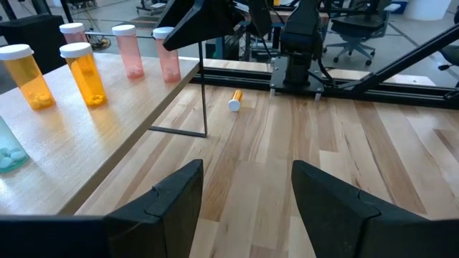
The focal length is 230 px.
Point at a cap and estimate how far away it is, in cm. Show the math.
Location: (123, 29)
Edges: (112, 30), (135, 30)
Apparent span = 135 - 112 = 23 px
Physical span: about 2.7 cm
Depth = focal length * physical span / apparent span = 230 * 2.7 / 23 = 27.0 cm
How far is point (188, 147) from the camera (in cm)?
41.7
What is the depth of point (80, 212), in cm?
31.1
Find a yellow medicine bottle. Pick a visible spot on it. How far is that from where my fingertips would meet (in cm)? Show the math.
Where the fingertips would meet: at (252, 171), depth: about 11.0 cm
Yellow medicine bottle: at (75, 51), depth: about 21.4 cm
Forward = object depth - fingertip depth = 21.4 - 11.0 = 10.4 cm
Right of the fingertips: about -15.5 cm
Down from the fingertips: about -9.3 cm
Distance = sqrt(forward^2 + right^2 + down^2) = sqrt(10.4^2 + (-15.5)^2 + (-9.3)^2) = 20.9 cm
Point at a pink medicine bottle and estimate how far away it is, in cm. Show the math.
Location: (168, 56)
Edges: (162, 27), (171, 81)
Apparent span = sqrt((171 - 162)^2 + (81 - 27)^2) = 55 px
Physical span: about 6.3 cm
Depth = focal length * physical span / apparent span = 230 * 6.3 / 55 = 26.3 cm
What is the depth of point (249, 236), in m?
0.28
